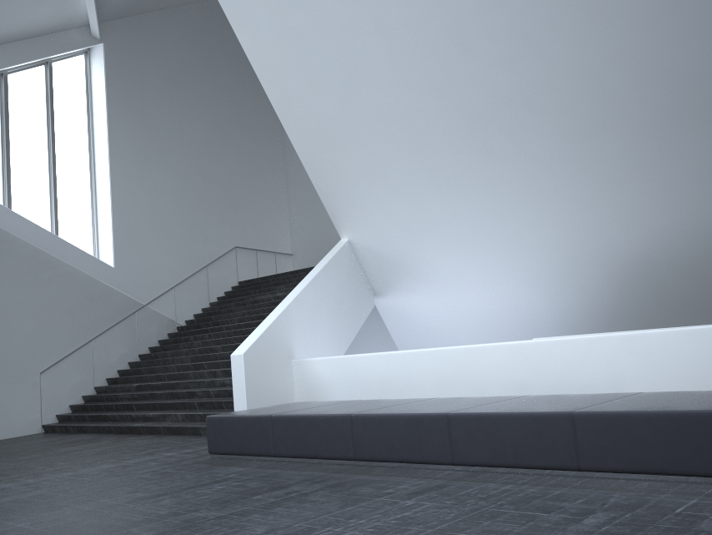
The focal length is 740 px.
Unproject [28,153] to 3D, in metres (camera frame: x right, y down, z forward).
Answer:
(-7.65, -2.67, 17.27)

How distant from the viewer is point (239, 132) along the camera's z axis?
2416cm

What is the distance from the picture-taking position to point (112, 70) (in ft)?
63.1

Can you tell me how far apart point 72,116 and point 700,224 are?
14.8m

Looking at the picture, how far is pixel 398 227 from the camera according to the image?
15.5 m

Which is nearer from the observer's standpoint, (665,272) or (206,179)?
(665,272)

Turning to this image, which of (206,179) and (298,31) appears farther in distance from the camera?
(206,179)

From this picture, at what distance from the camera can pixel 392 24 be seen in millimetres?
10937

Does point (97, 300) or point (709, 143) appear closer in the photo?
point (709, 143)

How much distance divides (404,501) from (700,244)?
7.72 metres

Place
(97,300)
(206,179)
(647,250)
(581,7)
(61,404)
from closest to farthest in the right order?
(581,7) → (647,250) → (61,404) → (97,300) → (206,179)

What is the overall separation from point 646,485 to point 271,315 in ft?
28.1

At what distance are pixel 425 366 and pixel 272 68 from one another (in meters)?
6.11

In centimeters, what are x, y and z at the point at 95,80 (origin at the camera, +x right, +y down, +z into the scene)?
(-675, -484, 1910)

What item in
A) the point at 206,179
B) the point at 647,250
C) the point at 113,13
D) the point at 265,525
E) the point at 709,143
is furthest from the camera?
the point at 206,179

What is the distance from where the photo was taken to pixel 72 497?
23.7 feet

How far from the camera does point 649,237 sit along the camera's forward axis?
11.7 metres

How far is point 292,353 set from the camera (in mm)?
13323

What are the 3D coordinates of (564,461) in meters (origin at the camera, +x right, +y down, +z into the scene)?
(1.58, 1.47, 5.62)

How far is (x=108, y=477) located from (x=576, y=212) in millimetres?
8145

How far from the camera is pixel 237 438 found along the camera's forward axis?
8245mm

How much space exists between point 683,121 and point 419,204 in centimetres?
574

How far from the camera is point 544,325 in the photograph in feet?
51.3
